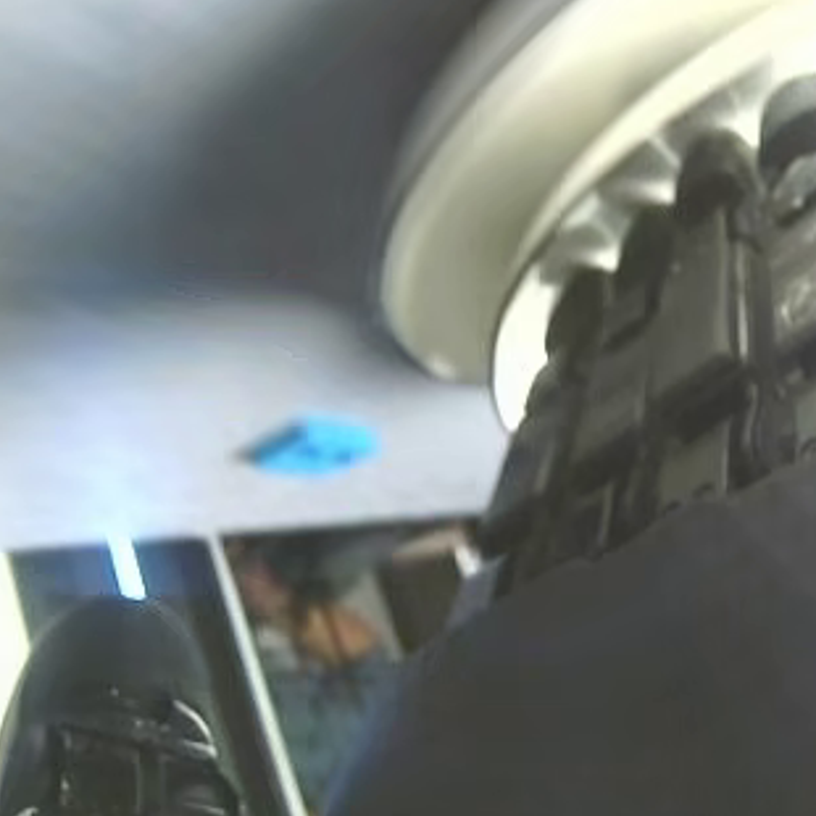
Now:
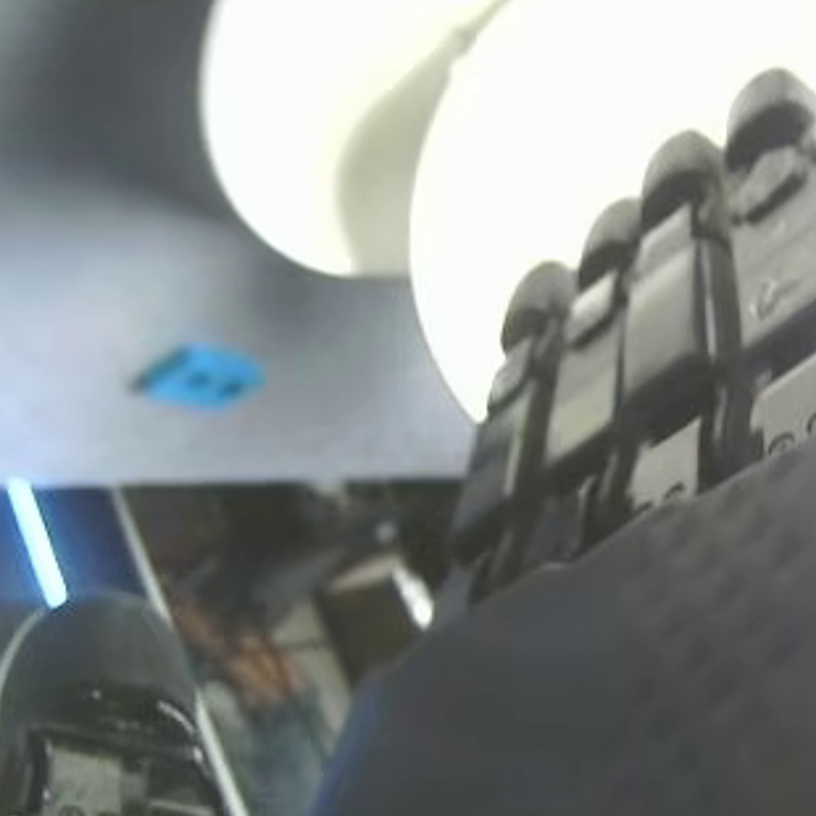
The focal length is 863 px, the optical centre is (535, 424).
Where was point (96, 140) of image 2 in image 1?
[239, 252]
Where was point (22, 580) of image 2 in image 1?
[101, 577]
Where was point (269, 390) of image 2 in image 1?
[378, 453]
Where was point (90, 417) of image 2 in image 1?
[192, 482]
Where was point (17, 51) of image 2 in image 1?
[162, 170]
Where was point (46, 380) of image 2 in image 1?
[151, 456]
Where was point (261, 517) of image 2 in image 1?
hidden
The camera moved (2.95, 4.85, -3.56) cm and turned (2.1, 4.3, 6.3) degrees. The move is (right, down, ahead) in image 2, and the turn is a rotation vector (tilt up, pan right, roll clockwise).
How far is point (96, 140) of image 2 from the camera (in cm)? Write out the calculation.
Same point in image 1: (239, 252)
Lens distortion: small
Without the rotation = (239, 252) rotated by (-2.1, -4.3, -6.3) degrees = (151, 318)
Parallax in y = 318 - 140 = 178 px
Pixels from centre = 318 - 424 = -106 px
Depth = (focal length * move down - pixels from centre * move ahead) / parallax = (863 * 4.85 - (-106) * (-3.56)) / 178 = (4185.55 - 377.36) / 178 = 3808.19 / 178 = 21.4 cm
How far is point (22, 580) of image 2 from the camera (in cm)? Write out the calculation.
Same point in image 1: (101, 577)
Lens distortion: small
Without the rotation = (101, 577) rotated by (-2.1, -4.3, -6.3) degrees = (35, 670)
Parallax in y = 670 - 580 = 90 px
Pixels from centre = 670 - 424 = 246 px
Depth = (focal length * move down - pixels from centre * move ahead) / parallax = (863 * 4.85 - 246 * (-3.56)) / 90 = (4185.55 - (-875.76)) / 90 = 5061.31 / 90 = 56.2 cm
